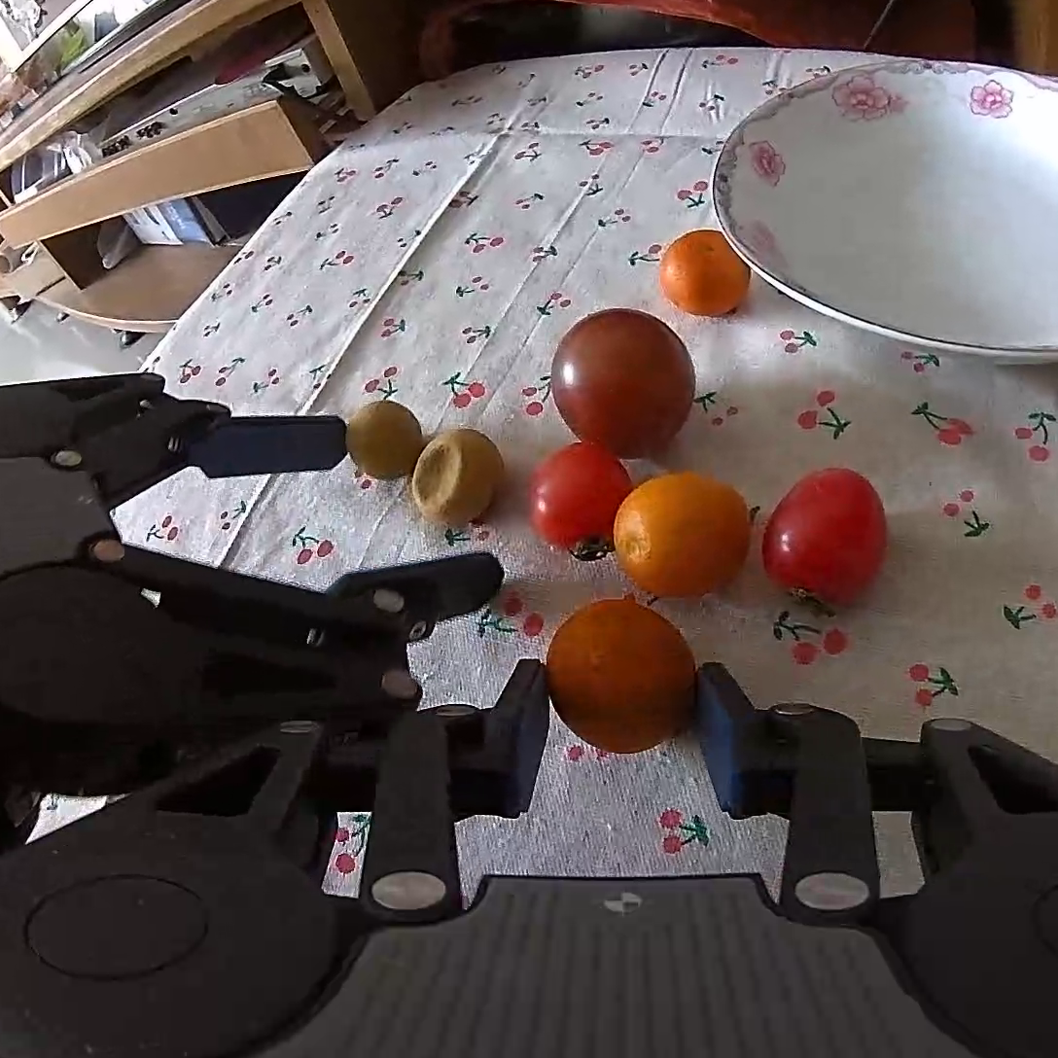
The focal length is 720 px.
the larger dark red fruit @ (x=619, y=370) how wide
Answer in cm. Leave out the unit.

4.1

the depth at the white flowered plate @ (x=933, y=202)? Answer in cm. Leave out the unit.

23.8

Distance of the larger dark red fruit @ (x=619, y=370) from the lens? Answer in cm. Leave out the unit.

19.0

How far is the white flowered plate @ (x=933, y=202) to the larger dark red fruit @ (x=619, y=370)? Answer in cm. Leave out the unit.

14.9

